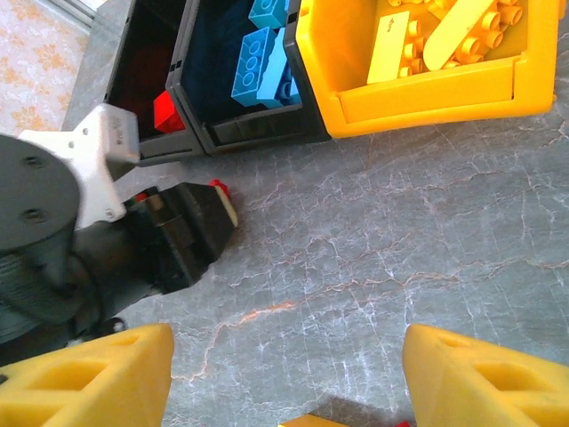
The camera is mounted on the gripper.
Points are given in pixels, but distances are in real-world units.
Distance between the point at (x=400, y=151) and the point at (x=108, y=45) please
59.8 centimeters

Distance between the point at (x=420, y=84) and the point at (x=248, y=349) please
21.5 centimeters

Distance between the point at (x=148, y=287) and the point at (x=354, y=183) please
15.4 centimeters

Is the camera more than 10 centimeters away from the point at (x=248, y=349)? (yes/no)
yes

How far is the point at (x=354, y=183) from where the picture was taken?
24.6 centimeters

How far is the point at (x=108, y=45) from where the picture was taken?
60.7 centimeters

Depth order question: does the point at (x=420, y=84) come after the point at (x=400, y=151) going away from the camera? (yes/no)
no

